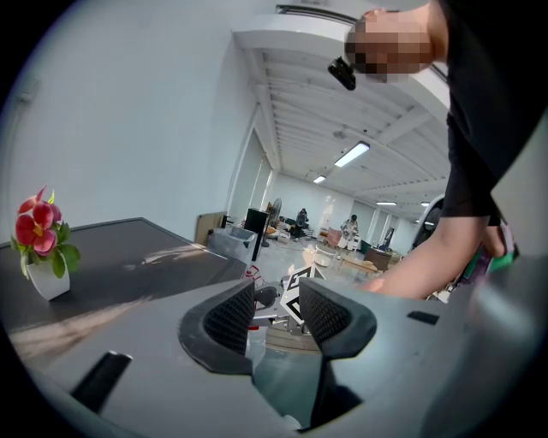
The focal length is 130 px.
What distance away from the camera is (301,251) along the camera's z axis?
4043 mm

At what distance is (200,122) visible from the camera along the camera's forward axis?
804mm

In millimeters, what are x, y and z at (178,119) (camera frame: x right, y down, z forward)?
(-648, -645, 601)

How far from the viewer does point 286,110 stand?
188.6 cm

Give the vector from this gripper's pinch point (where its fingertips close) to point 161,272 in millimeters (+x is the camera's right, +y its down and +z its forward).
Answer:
(-251, 63, 95)

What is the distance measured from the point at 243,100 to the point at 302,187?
388.8 cm

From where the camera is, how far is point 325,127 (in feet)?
6.718

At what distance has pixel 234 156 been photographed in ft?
5.213

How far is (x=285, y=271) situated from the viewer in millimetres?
2594

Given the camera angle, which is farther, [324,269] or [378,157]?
[324,269]

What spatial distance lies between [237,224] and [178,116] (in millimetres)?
2733

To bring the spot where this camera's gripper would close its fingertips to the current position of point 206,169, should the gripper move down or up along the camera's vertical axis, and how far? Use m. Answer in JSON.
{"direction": "up", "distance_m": 0.518}

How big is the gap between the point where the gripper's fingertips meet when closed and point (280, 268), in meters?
2.785

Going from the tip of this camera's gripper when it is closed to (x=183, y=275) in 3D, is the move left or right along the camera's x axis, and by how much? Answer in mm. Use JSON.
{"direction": "left", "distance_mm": 210}

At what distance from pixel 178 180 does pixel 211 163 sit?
439 millimetres

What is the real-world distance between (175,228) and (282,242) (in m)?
3.785

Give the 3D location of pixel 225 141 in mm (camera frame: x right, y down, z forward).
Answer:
(-578, -849, 1269)

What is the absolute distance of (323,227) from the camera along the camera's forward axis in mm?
4911

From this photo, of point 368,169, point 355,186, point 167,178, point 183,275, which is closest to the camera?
point 183,275

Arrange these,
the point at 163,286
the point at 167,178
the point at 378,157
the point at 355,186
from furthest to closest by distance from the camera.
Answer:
1. the point at 355,186
2. the point at 378,157
3. the point at 167,178
4. the point at 163,286

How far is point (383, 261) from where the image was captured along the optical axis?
11.498 ft

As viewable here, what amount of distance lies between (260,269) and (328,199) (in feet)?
12.111

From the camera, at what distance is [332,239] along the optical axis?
4.891 metres

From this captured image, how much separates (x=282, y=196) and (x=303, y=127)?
2925 mm

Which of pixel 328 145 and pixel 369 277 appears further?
pixel 369 277

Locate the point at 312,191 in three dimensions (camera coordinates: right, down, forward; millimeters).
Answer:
(1372, -998, 4803)

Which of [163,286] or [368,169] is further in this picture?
[368,169]
